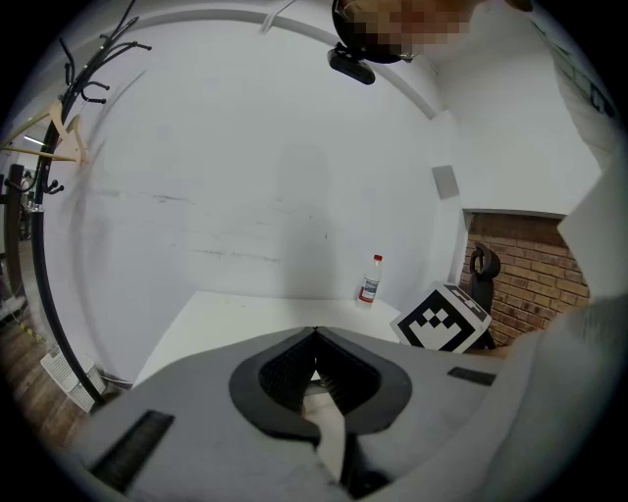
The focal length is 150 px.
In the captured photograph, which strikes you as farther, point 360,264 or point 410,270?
point 410,270

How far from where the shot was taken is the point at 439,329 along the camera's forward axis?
9.8 cm

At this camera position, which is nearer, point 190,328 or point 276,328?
point 190,328

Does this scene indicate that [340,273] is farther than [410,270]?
No

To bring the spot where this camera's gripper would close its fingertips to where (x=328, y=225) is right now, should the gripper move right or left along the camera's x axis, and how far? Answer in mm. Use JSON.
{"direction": "right", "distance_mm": 45}

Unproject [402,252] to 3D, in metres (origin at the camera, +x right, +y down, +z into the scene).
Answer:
(0.499, 0.015, 0.767)

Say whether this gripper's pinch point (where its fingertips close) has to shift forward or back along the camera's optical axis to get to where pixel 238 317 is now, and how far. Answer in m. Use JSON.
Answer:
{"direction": "forward", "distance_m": 0.257}

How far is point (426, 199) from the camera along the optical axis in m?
0.804

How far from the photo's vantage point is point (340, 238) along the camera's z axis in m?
0.607

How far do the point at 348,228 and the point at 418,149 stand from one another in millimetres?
781

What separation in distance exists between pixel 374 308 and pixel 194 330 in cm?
65.7

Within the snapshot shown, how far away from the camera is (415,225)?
785 millimetres

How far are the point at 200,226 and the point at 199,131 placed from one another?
1.115ft

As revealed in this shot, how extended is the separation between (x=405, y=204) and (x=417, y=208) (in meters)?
0.126

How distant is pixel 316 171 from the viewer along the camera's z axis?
20.69 inches

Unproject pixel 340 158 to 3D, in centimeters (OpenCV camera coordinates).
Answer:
(10.9, -38.2, 55.4)

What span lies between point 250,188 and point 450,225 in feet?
3.890

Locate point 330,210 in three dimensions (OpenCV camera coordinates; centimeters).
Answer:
(6.1, -15.6, 57.1)

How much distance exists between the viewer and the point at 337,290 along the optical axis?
63.6 centimetres

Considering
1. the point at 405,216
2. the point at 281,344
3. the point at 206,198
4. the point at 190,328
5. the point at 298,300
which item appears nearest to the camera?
the point at 281,344

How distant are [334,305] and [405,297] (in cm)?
58.2

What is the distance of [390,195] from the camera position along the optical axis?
67.7 centimetres

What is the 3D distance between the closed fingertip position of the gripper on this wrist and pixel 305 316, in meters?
0.392

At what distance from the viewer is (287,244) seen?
528mm

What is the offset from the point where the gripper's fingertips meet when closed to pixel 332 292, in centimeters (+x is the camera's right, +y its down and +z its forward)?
(6.8, 13.4, 51.8)

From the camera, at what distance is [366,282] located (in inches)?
22.67

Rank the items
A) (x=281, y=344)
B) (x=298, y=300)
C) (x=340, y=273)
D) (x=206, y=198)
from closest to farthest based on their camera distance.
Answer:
1. (x=281, y=344)
2. (x=206, y=198)
3. (x=298, y=300)
4. (x=340, y=273)
